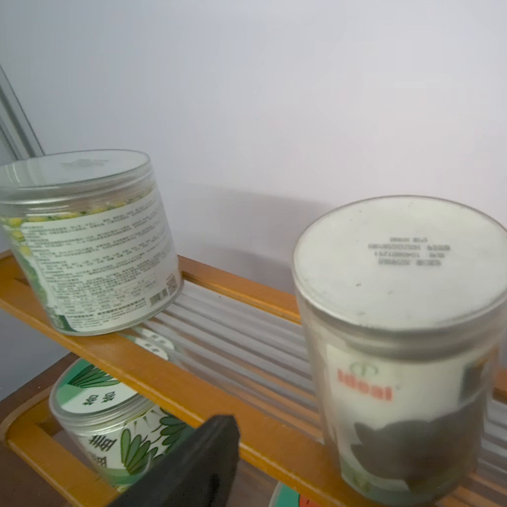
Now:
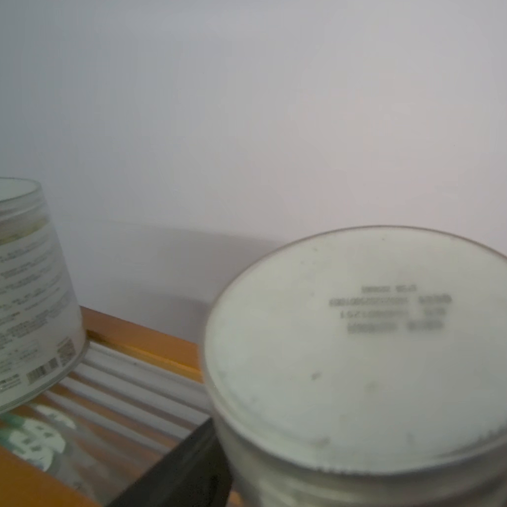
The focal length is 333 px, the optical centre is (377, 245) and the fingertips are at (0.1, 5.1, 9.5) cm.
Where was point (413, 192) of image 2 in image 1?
[436, 163]
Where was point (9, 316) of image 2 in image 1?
[138, 255]
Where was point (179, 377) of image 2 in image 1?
[252, 308]
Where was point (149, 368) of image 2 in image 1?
[229, 301]
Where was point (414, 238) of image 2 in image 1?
[431, 206]
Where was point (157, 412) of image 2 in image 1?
[239, 332]
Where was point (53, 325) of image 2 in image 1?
[163, 264]
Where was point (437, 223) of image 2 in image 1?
[453, 194]
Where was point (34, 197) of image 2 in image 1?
[147, 166]
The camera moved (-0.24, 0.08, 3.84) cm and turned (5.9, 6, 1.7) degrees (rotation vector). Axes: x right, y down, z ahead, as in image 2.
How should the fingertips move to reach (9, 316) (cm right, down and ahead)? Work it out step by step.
Match in image 1: (138, 255)
Lens distortion: small
Without the rotation = (138, 255) rotated by (-5.9, -6, -1.7) degrees = (79, 300)
Parallax in x = 79 - 9 = 70 px
Pixels from centre = 79 - 377 = -298 px
Depth = (focal length * move right - pixels from centre * move ahead) / parallax = (333 * (-0.24) - (-298) * 3.84) / 70 = (-79.92 - (-1144.32)) / 70 = 1064.4 / 70 = 15.2 cm
Right of the camera ≈ -16.9 cm
Down from the camera ≈ 3.0 cm
Offset = (right, down, depth) - fingertips = (-16.9, 3.0, 15.2) - (0.1, 5.1, 9.5) = (-17.0, -2.1, 5.7) cm
Would closing now pinch that exact spot? no
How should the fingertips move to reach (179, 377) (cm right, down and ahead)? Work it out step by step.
Match in image 1: (252, 308)
Lens distortion: small
Without the rotation = (252, 308) rotated by (-5.9, -6, -1.7) degrees = (209, 353)
Parallax in x = 209 - 179 = 30 px
Pixels from centre = 209 - 377 = -168 px
Depth = (focal length * move right - pixels from centre * move ahead) / parallax = (333 * (-0.24) - (-168) * 3.84) / 30 = (-79.92 - (-645.12)) / 30 = 565.2 / 30 = 18.8 cm
Right of the camera ≈ -11.2 cm
Down from the camera ≈ 7.0 cm
Offset = (right, down, depth) - fingertips = (-11.2, 7.0, 18.8) - (0.1, 5.1, 9.5) = (-11.3, 1.9, 9.3) cm
Would closing now pinch that exact spot? no
